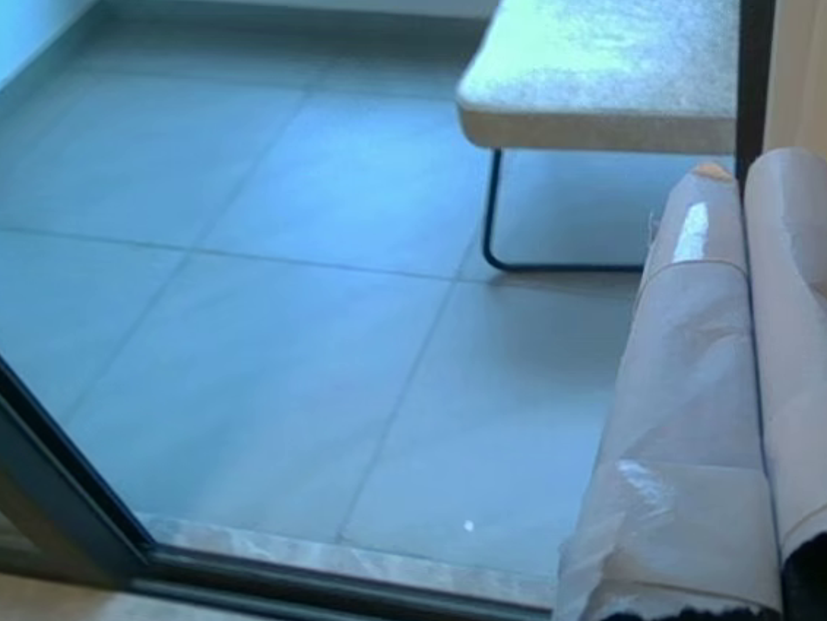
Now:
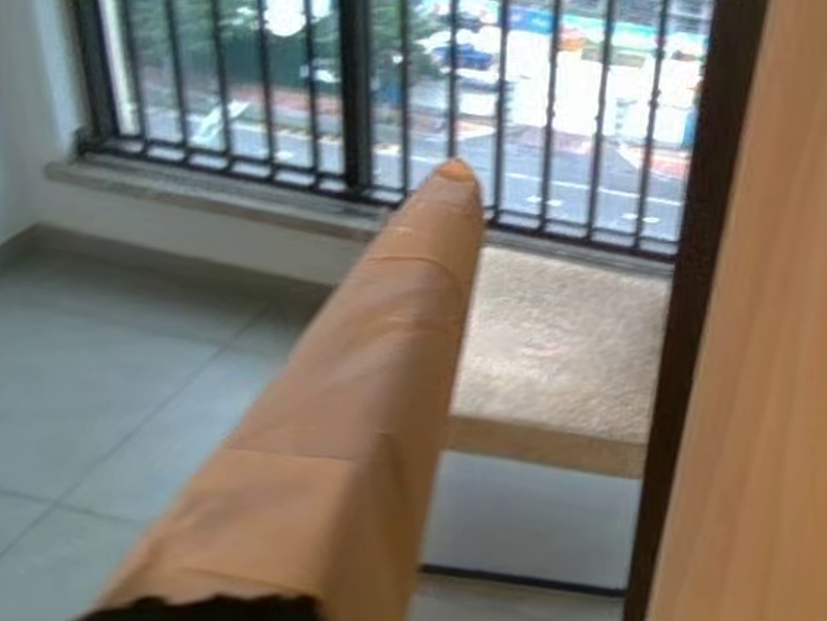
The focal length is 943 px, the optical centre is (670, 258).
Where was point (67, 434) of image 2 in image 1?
[187, 188]
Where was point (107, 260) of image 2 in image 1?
[181, 21]
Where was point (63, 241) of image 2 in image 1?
[135, 7]
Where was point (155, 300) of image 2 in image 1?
[236, 53]
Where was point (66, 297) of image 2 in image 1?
[152, 61]
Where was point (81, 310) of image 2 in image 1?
[169, 72]
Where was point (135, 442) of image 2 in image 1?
[249, 187]
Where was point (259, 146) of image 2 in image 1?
out of view
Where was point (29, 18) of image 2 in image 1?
out of view
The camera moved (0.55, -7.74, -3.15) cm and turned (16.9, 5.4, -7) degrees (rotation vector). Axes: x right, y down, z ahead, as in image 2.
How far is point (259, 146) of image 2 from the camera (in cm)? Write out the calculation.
Match in image 1: out of view, so can't triangulate
Depth ~ 257.2 cm
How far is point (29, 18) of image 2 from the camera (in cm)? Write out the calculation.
Match in image 1: out of view, so can't triangulate
Depth ~ 238.9 cm
